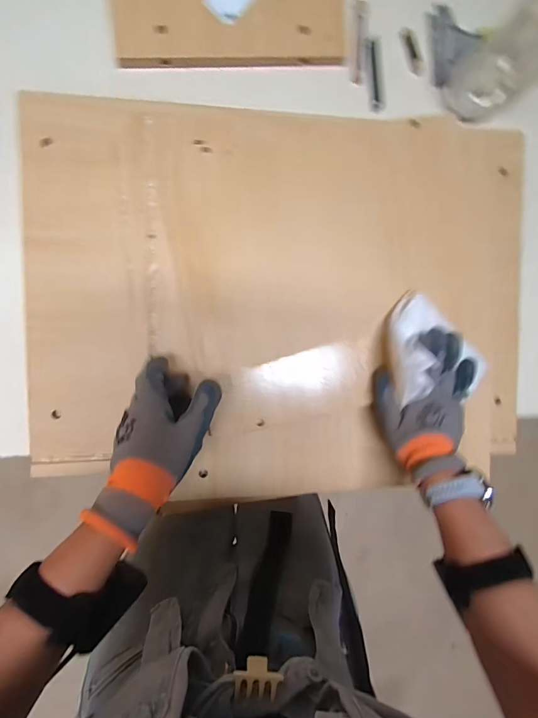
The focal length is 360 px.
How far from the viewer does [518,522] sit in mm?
1880

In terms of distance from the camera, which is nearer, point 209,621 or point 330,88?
point 209,621

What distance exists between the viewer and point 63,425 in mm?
474

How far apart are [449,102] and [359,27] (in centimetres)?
16.3

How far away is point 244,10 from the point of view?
467 millimetres

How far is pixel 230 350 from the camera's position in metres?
0.439

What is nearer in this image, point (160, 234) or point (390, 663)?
point (160, 234)

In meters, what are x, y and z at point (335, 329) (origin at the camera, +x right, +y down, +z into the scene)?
(0.083, -0.036, 0.450)

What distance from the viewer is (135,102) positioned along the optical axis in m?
0.441

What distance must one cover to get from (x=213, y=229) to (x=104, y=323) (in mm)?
185

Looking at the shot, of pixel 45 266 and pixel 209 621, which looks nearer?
pixel 209 621

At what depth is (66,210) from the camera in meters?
0.435

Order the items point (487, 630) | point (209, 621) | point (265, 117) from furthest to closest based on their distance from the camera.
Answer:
point (265, 117), point (209, 621), point (487, 630)

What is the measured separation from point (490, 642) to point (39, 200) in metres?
0.641

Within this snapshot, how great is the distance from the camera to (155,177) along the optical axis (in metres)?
0.438

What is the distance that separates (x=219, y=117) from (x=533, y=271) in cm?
53.3

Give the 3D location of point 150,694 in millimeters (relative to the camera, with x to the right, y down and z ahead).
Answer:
(-71, 200, 218)

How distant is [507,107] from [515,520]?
205.0cm

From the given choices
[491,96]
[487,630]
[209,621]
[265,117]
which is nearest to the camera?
[487,630]

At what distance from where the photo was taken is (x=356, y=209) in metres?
0.449

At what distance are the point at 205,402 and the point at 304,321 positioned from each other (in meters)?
0.166

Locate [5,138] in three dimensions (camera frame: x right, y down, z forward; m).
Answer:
(-0.333, -0.279, 0.462)

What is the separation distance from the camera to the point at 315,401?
1.497 ft
